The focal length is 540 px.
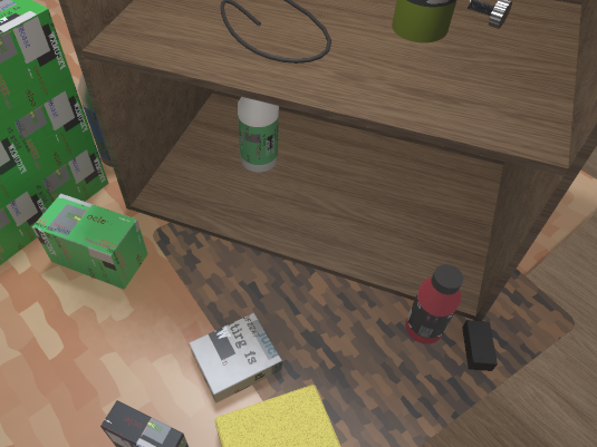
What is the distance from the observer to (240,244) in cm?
73.2

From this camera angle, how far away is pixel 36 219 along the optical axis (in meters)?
0.706

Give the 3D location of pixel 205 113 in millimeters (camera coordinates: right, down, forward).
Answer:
(-155, -184, 888)

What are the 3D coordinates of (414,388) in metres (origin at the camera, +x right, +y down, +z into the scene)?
(0.131, 0.187, 0.617)

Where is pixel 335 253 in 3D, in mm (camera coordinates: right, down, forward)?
(49, 40, 719)

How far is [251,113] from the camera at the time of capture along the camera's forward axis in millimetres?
725

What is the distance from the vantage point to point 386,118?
1.654 ft

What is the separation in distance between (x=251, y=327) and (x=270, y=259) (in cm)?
12.1

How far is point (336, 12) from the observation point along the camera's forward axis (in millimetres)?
615

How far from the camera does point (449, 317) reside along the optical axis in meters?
0.606

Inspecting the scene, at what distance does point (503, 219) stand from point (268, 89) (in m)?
0.352

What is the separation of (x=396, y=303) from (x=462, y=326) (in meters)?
0.082

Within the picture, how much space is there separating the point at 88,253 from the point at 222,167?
0.834 ft

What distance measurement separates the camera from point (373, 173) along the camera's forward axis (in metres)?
0.815

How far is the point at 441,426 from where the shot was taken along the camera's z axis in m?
0.592

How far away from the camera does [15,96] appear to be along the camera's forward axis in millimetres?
591
